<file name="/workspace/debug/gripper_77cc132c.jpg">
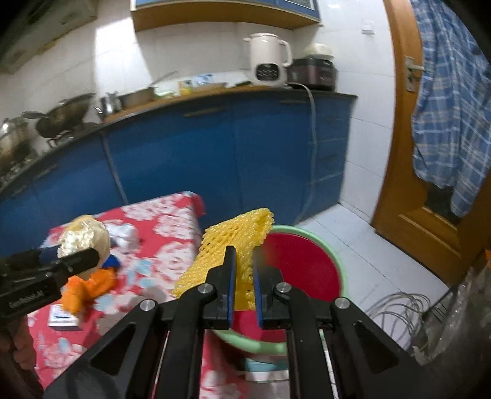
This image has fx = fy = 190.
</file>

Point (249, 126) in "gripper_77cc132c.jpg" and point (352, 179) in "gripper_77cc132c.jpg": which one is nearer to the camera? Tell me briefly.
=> Looks like point (249, 126) in "gripper_77cc132c.jpg".
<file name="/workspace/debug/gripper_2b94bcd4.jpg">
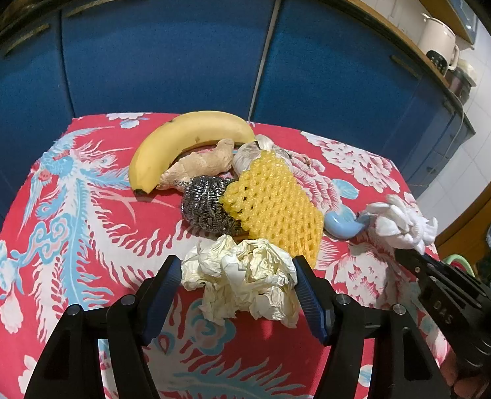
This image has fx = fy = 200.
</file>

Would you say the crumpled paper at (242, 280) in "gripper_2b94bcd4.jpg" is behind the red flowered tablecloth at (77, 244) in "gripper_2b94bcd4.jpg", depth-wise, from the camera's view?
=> no
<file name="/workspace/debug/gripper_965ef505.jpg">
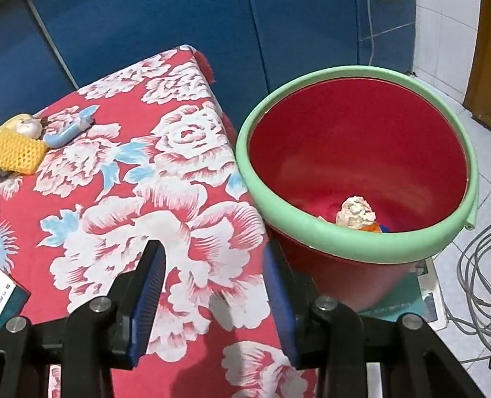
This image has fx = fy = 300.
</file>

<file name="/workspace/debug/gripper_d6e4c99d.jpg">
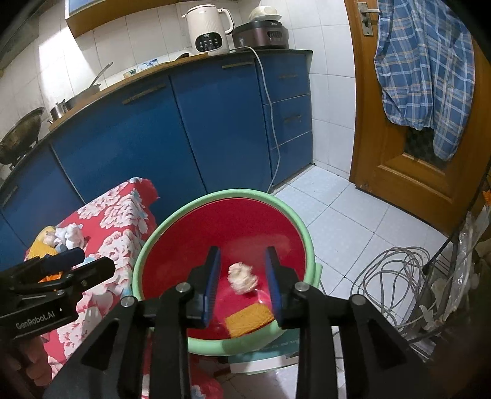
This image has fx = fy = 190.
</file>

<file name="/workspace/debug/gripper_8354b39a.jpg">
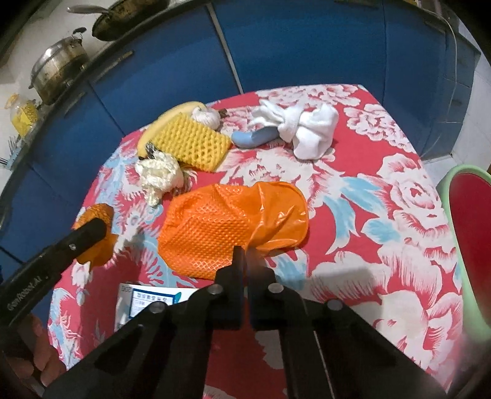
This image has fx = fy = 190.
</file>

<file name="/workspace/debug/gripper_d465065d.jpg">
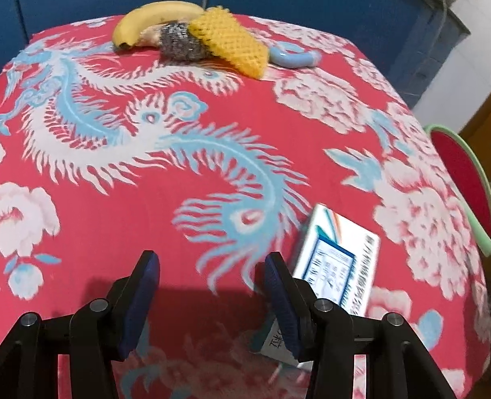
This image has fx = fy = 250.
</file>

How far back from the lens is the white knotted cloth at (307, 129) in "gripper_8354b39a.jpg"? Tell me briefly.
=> About 6.3 inches.
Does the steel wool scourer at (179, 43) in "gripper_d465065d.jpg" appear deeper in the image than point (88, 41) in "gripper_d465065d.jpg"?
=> no
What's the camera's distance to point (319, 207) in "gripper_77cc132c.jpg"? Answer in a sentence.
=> I'd say 46.0 inches.
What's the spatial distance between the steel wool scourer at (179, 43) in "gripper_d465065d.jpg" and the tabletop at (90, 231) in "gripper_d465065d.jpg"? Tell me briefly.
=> Close to 7.2 inches.
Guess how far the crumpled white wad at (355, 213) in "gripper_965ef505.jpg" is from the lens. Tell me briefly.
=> Somewhere near 17.4 inches.
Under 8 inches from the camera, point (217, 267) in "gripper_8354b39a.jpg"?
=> yes
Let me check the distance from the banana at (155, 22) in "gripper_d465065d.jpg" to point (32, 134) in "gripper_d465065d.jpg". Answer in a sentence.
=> They're about 8.0 inches apart.
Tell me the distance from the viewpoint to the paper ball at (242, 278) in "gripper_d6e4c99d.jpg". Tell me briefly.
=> 15.1 inches from the camera.
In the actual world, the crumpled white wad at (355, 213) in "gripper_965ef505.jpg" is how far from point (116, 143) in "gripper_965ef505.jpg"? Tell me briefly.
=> Around 14.0 inches, point to point.
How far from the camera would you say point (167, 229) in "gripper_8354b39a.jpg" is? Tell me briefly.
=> About 5.4 inches.
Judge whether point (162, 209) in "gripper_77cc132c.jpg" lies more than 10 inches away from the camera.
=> yes
